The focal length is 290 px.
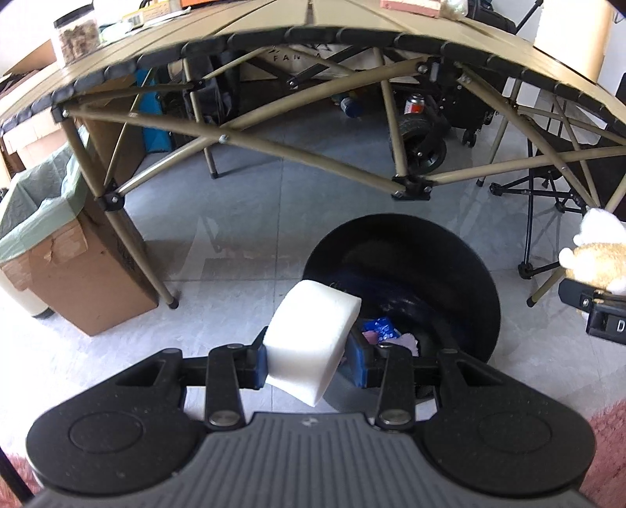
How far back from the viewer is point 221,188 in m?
0.789

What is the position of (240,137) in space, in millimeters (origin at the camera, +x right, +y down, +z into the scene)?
(-69, -120, 259)

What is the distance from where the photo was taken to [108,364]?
0.490m

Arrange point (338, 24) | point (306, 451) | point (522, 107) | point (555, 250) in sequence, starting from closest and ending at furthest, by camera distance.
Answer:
point (306, 451) → point (338, 24) → point (522, 107) → point (555, 250)

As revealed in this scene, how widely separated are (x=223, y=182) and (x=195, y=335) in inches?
18.13

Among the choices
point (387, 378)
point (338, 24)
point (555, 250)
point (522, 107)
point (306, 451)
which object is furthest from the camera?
point (555, 250)

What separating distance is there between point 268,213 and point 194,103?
349mm

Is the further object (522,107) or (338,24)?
(522,107)

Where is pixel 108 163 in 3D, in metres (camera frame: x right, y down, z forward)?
(-0.625, -0.301, 0.705)

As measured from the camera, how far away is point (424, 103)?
0.782 metres

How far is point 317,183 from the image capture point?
79.4cm

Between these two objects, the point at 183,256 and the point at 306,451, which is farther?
the point at 183,256

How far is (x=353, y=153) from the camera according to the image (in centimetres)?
87.9

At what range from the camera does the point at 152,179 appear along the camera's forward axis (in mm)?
833

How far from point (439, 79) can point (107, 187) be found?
418 mm

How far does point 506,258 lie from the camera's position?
2.106 feet

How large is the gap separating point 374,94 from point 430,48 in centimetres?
114.0

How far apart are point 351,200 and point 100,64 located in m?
0.667

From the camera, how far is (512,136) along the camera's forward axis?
3.429ft

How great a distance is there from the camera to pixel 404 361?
8.7cm

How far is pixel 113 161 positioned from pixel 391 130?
0.399 meters

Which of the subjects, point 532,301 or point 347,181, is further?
point 347,181

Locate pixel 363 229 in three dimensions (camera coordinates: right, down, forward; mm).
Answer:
(63, -39, 353)
